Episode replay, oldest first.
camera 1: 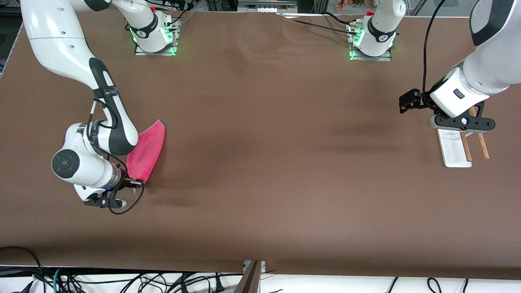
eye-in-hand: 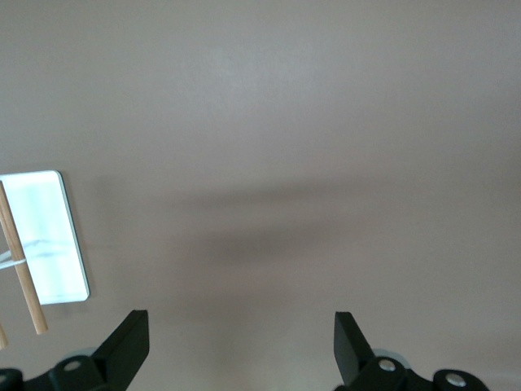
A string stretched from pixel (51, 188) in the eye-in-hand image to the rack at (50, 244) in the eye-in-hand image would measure 10.4 cm.
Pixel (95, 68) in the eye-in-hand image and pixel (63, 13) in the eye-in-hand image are 8.6 cm apart.
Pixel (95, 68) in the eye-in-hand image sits 49.2 cm from the camera.
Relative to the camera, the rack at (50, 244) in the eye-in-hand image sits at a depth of 55.1 cm.
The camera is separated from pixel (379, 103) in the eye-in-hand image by 50.9 cm.
